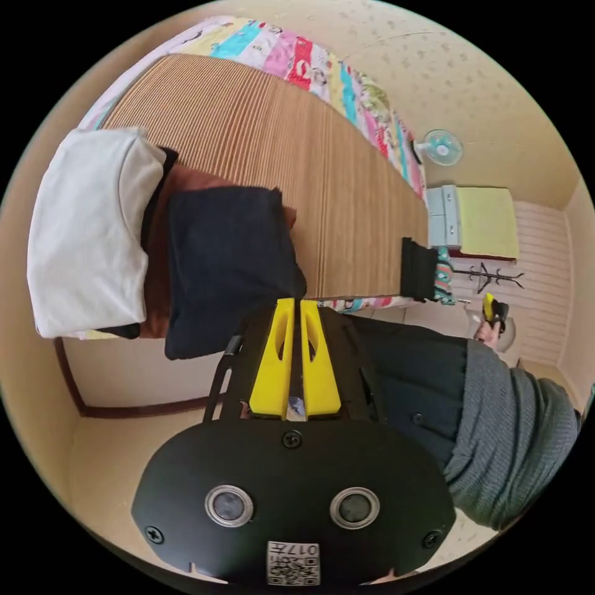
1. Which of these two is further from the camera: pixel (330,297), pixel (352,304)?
pixel (352,304)
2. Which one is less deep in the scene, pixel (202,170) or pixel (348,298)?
pixel (202,170)
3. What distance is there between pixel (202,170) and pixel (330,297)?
570 mm
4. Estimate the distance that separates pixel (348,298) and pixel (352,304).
47 mm
